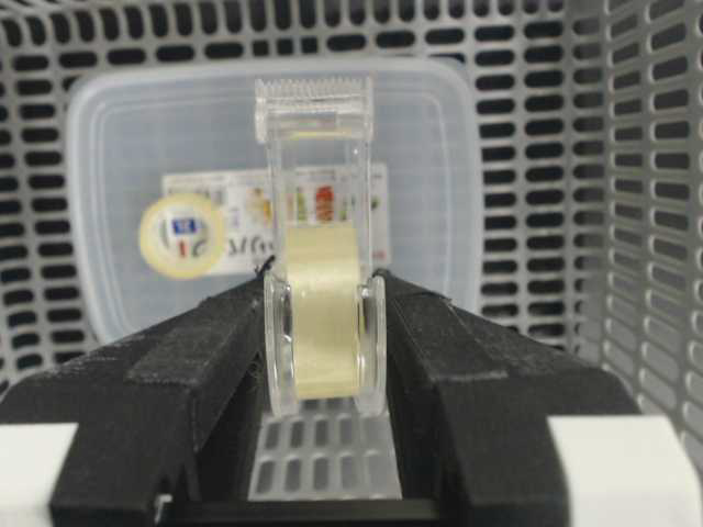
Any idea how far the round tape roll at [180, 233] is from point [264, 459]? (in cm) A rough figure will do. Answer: 14 centimetres
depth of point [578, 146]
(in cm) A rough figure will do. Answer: 44 centimetres
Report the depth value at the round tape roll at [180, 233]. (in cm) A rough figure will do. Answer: 36 centimetres
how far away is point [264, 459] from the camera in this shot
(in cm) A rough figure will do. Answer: 40 centimetres
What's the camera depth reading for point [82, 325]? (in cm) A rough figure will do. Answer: 45 centimetres
